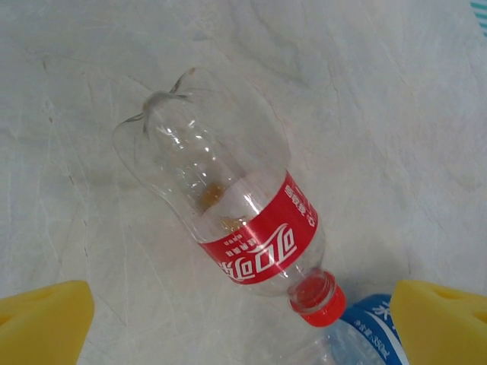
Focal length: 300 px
Looking at this photo directly, which side of the picture is the blue-label bottle at (366,338) on, left or right?

Right

If image x increased to the left instead, would the x of the red label at (262,241) minus the x of the blue-label bottle at (366,338) be positive or negative?

Positive

